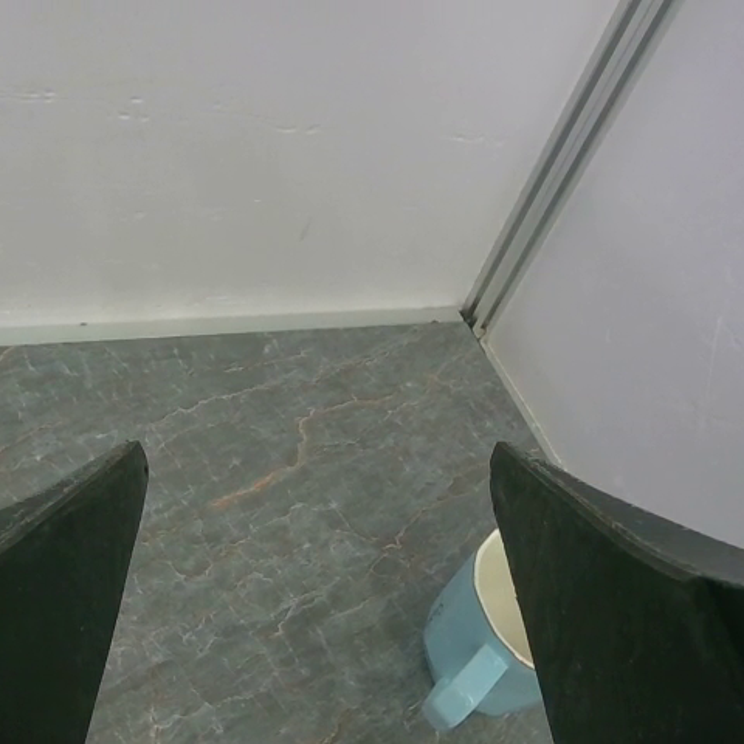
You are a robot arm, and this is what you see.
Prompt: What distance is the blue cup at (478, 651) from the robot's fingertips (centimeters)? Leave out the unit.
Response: 19.7

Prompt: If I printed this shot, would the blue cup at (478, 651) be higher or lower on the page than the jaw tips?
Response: lower

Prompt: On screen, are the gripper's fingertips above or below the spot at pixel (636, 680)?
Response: above

